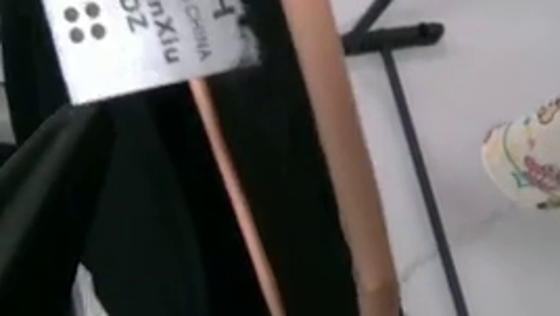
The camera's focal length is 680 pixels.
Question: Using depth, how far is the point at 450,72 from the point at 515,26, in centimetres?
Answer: Roughly 19.4 cm in a straight line.

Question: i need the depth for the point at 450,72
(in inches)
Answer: Depth: 51.3 in.

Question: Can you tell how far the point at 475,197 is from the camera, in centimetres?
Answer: The point at 475,197 sits about 125.5 cm away.

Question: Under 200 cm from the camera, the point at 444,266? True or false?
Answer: true

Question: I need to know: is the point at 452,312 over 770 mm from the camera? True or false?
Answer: true

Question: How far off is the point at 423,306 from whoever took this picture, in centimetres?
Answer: Approximately 117.8 cm.

